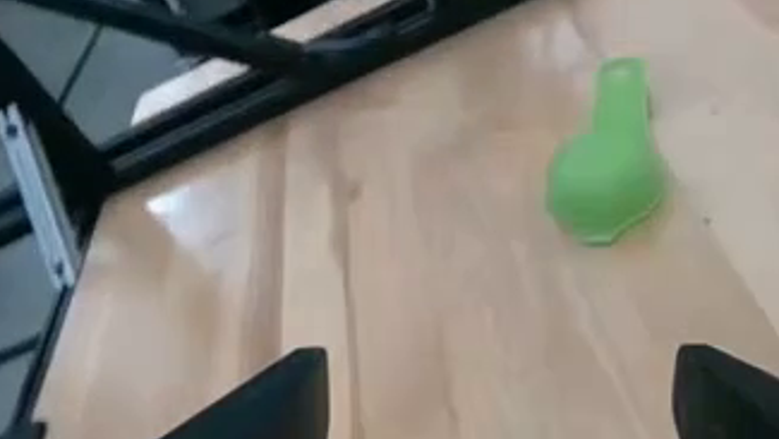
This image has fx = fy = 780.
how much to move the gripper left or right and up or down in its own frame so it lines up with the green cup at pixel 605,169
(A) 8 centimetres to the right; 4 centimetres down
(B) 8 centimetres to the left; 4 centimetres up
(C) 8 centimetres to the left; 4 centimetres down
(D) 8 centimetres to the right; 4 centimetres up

A

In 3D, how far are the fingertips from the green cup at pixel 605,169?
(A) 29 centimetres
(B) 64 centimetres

A

